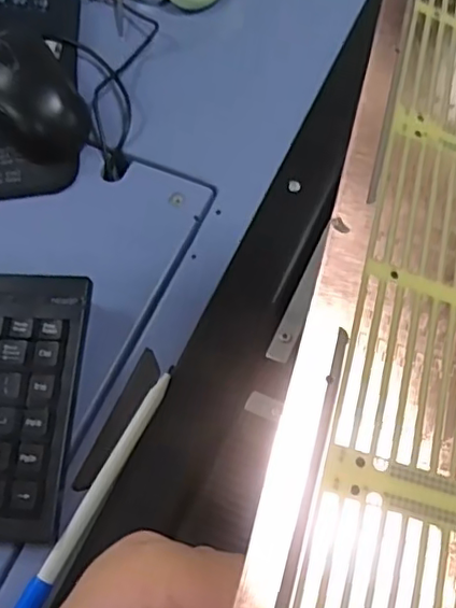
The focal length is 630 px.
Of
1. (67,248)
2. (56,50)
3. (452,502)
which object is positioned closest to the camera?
(452,502)

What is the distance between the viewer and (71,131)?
0.437 meters

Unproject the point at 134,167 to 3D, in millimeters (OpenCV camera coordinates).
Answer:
(-62, -91, 440)

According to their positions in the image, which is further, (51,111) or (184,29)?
(184,29)

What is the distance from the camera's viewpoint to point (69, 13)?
516mm

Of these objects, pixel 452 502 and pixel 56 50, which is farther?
pixel 56 50

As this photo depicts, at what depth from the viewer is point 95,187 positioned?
0.434m

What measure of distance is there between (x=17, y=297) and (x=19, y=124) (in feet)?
0.424

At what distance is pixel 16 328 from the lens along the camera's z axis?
1.168 feet

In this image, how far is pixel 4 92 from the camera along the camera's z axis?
43.2 cm

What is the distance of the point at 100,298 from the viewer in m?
0.439

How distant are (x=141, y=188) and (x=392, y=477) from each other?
1.159 ft

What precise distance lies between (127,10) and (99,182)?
0.599 feet

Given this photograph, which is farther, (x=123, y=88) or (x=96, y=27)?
(x=96, y=27)

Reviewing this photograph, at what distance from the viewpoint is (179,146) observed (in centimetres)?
45.2

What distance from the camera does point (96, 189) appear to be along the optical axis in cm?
43.5

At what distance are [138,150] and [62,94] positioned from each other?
5.8 centimetres

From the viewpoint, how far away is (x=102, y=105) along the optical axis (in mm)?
444

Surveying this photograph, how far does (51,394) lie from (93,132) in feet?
0.625

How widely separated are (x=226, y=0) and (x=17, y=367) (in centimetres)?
35.0

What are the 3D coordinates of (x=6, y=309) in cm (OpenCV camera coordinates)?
(-12.4, 0.4, 36.5)

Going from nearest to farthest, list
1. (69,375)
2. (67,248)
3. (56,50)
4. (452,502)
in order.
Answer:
(452,502), (69,375), (67,248), (56,50)

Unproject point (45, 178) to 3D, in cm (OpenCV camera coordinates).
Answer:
(-11.9, -8.2, 43.2)
